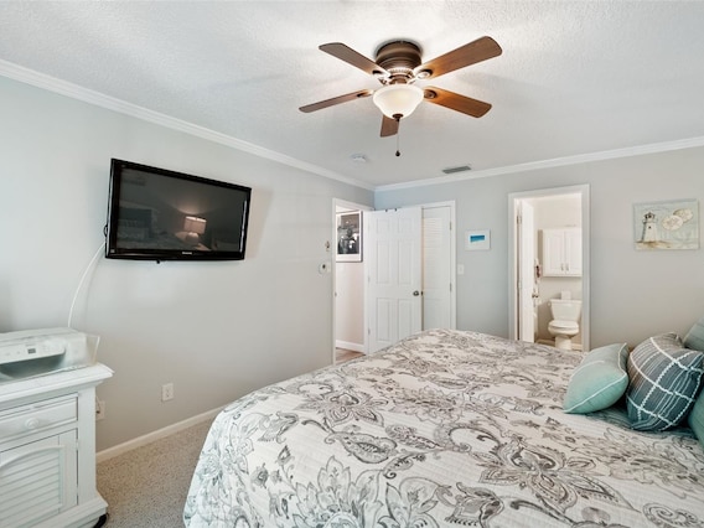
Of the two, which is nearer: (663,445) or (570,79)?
(663,445)

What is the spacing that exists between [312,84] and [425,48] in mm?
697

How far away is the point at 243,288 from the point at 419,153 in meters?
2.11

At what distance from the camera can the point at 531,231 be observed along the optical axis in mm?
4362

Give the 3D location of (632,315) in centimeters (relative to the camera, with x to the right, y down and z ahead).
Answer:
(264, 48, 324)

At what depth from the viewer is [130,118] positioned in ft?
8.04

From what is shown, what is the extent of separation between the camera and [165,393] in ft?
8.70

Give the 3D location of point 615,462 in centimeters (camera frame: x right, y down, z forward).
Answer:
(79, 59, 103)

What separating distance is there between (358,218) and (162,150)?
2970mm

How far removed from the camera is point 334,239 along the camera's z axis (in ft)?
13.7

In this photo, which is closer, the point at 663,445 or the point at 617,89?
the point at 663,445

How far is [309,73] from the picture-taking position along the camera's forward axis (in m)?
1.98

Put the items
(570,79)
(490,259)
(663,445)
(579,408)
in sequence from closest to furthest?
(663,445), (579,408), (570,79), (490,259)

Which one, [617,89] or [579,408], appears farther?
[617,89]

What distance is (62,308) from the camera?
84.8 inches

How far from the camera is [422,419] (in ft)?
4.33

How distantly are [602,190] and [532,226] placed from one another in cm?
113

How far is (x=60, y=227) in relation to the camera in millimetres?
2139

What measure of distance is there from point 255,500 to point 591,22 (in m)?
2.38

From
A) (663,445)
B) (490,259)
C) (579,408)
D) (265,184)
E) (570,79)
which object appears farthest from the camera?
(490,259)

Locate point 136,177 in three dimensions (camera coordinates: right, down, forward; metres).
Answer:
(-1.43, -0.57, 2.33)

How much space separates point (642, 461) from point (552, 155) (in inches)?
123

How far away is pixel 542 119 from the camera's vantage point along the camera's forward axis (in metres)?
2.58
